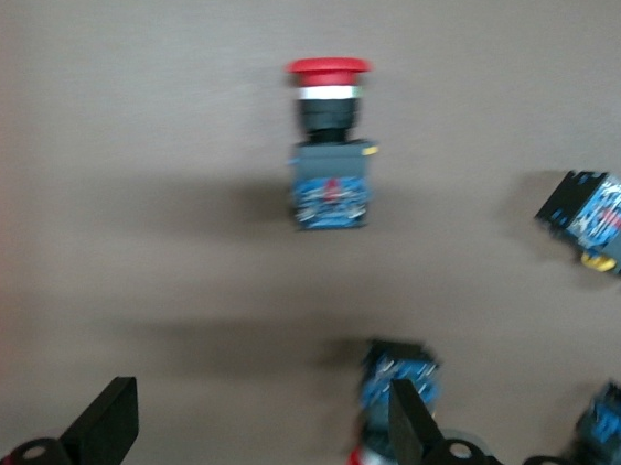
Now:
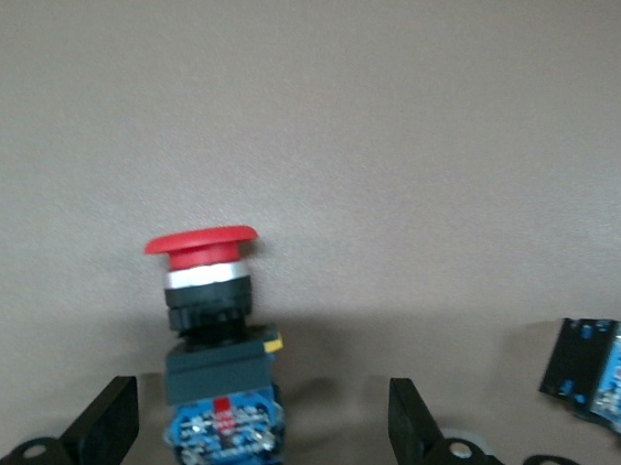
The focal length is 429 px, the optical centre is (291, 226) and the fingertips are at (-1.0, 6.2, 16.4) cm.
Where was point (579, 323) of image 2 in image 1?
[579, 174]
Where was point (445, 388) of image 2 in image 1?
[471, 205]
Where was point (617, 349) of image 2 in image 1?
[599, 192]
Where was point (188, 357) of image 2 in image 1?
[313, 149]
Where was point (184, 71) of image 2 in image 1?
out of view
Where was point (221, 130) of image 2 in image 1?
out of view
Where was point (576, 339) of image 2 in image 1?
[573, 184]
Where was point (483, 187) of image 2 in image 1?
[541, 59]
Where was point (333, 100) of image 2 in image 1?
out of view
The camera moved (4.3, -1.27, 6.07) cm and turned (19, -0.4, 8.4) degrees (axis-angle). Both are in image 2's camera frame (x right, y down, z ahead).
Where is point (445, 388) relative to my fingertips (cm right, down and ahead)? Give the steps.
Match in image 1: (471, 205)
Lens distortion: small
With the camera's turn undone = (471, 205) rotated by (-19, 0.4, -8.4) degrees = (485, 322)
Disparity in y = 322 - 388 = -66 px
Pixels from centre = 322 - 226 = 96 px
Depth = (focal length * move down - pixels from centre * move ahead) / disparity = (429 * (-1.27) - 96 * 6.07) / (-66) = (-544.83 - 582.72) / (-66) = -1127.55 / (-66) = 17.1 cm
Right of the camera = (x - centre x) * depth / focal length = (445 - 291) * 17.1 / 429 = 6.1 cm
Down from the camera = (y - centre y) * depth / focal length = (388 - 226) * 17.1 / 429 = 6.5 cm
From the fingertips = (right, down, depth) - fingertips = (6.1, 6.5, 17.1) - (-1.0, 6.2, 16.4) = (7.1, 0.3, 0.7) cm
If I closed now, would that point be between the fingertips? no
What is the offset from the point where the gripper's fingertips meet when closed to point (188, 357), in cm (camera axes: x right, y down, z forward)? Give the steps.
Match in image 1: (313, 149)
Lens distortion: small
With the camera's turn undone = (313, 149) rotated by (-19, 0.4, -8.4) degrees = (315, 289)
Disparity in x = 315 - 188 = 127 px
Pixels from centre = 315 - 291 = 24 px
Depth = (focal length * move right - pixels from centre * move ahead) / disparity = (429 * 4.3 - 24 * 6.07) / 127 = (1844.7 - 145.68) / 127 = 1699.02 / 127 = 13.4 cm
Right of the camera = (x - centre x) * depth / focal length = (188 - 291) * 13.4 / 429 = -3.2 cm
Down from the camera = (y - centre y) * depth / focal length = (357 - 226) * 13.4 / 429 = 4.1 cm
From the fingertips = (right, down, depth) - fingertips = (-3.2, 4.1, 13.4) - (-1.0, 6.2, 16.4) = (-2.2, -2.1, -3.0) cm
If I closed now, would that point be between the fingertips? no
